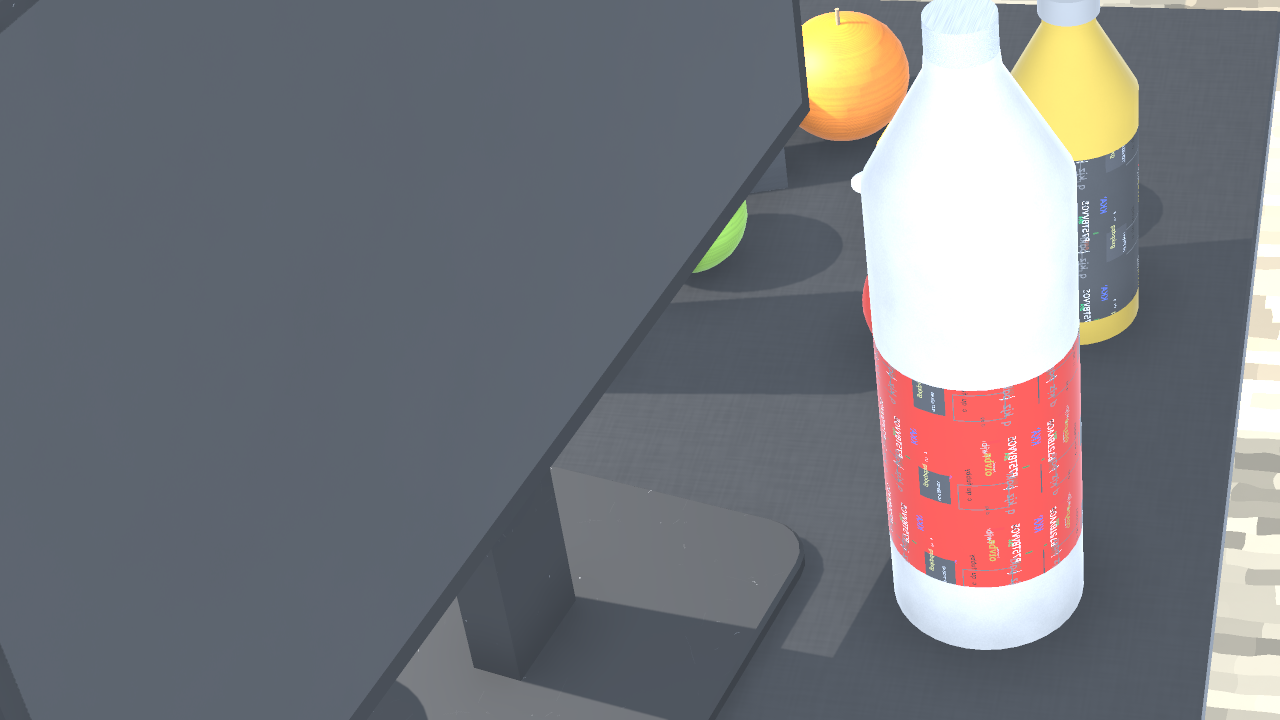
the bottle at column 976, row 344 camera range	102.6 centimeters
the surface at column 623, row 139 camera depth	110.9 centimeters
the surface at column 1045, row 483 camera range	108.4 centimeters
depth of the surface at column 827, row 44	142.1 centimeters
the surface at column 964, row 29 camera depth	96.9 centimeters
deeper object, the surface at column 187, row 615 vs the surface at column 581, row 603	the surface at column 581, row 603
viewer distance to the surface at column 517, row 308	105.0 centimeters
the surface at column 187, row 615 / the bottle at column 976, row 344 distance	34.6 centimeters
